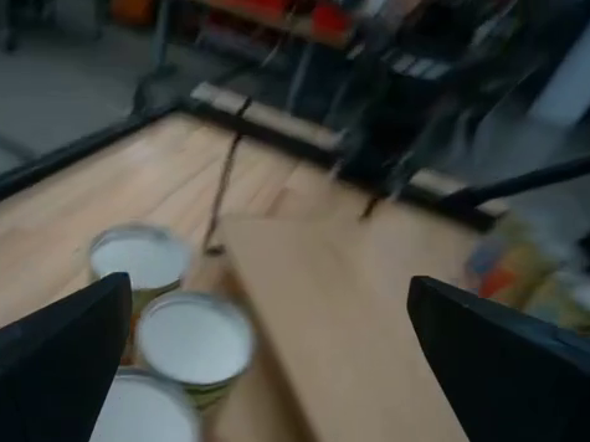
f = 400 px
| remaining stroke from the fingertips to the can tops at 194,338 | 0.10 meters |
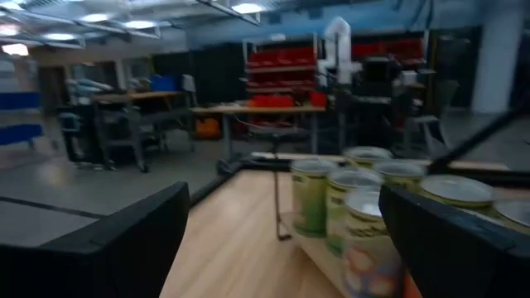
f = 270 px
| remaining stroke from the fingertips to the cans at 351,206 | 0.13 meters |
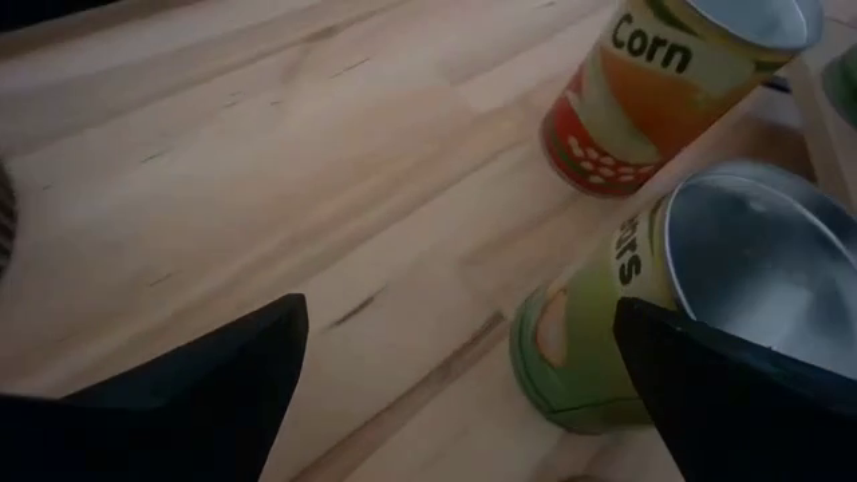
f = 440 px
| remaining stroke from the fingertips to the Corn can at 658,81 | 0.08 meters |
